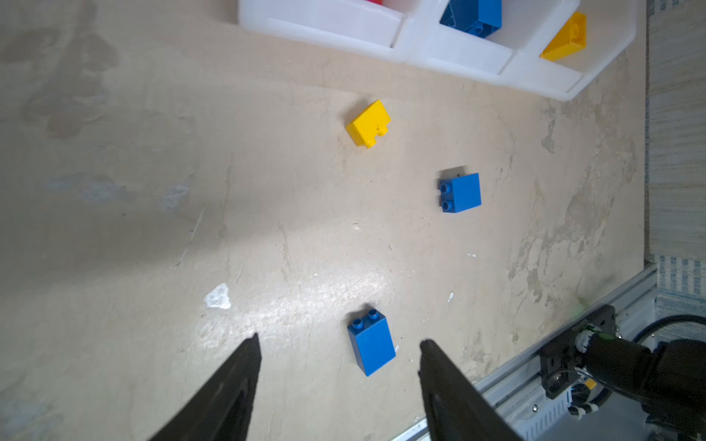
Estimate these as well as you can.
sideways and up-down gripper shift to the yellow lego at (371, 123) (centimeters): 3 to the right; 6 up
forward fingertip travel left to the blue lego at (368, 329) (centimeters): 8
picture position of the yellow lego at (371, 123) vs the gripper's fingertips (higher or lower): higher
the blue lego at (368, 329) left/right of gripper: right
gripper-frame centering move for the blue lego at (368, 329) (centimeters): 3 to the right; 9 down
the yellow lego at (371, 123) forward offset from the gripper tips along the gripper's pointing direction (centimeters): 15
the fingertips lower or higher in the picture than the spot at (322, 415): higher
